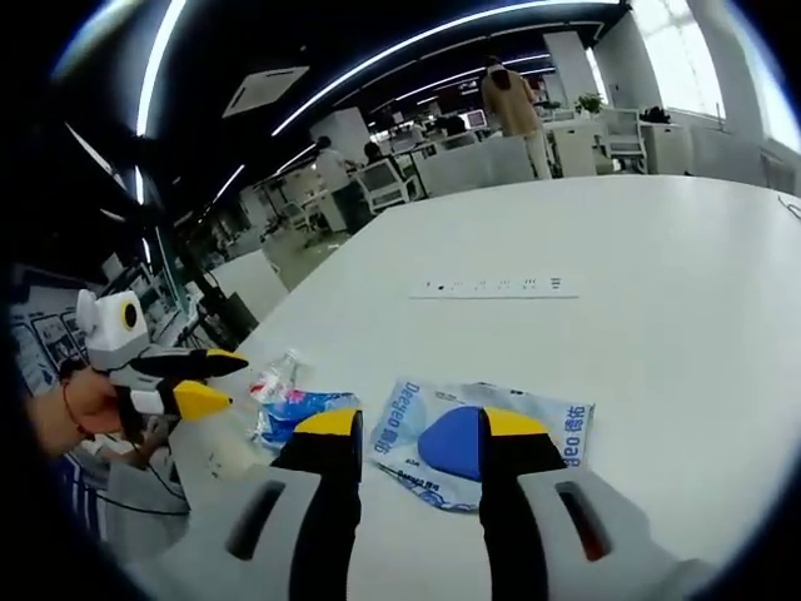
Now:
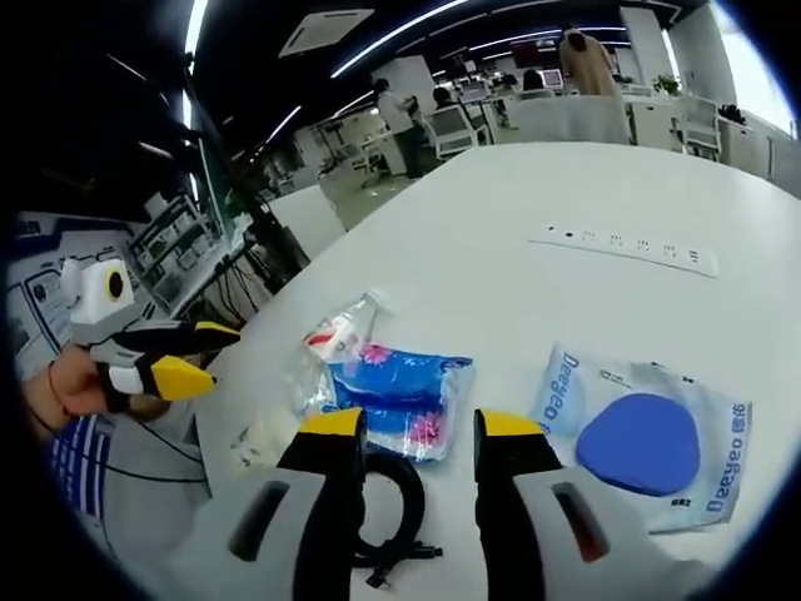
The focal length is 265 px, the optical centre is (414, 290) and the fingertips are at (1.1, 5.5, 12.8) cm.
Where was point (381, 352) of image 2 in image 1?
[299, 394]
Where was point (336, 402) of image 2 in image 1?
[271, 430]
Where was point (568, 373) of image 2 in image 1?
[410, 396]
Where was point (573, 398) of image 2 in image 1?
[414, 413]
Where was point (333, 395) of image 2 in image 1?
[268, 425]
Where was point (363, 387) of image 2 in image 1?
[288, 417]
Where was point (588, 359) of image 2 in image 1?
[427, 385]
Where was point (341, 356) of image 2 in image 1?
[272, 398]
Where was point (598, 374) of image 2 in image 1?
[434, 395]
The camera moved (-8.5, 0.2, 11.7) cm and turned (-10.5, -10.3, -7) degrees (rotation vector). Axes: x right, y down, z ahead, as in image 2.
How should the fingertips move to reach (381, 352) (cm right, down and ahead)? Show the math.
Match in image 1: (299, 394)
Lens distortion: too large to triangulate
Depth ≈ 28.5 cm
Right of the camera ≈ -3.7 cm
Down from the camera ≈ 6.8 cm
Offset = (right, down, depth) - fingertips = (-3.7, 6.8, 28.5) - (1.1, 5.5, 12.8) = (-4.8, 1.3, 15.7) cm
Is that point where the fingertips would close? no
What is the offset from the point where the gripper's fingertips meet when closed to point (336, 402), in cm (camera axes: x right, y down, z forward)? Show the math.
Match in image 1: (271, 430)
Lens distortion: too large to triangulate
Depth ≈ 23.7 cm
Right of the camera ≈ -7.7 cm
Down from the camera ≈ 11.0 cm
Offset = (right, down, depth) - fingertips = (-7.7, 11.0, 23.7) - (1.1, 5.5, 12.8) = (-8.8, 5.5, 10.9) cm
Is that point where the fingertips would close? no
